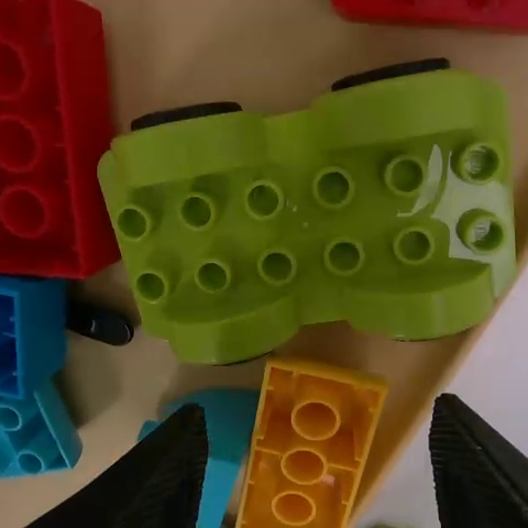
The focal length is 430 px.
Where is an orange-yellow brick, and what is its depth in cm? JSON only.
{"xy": [303, 468], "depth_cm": 12.2}
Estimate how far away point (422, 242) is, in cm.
9.8
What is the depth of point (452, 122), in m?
0.086
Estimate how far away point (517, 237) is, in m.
0.111
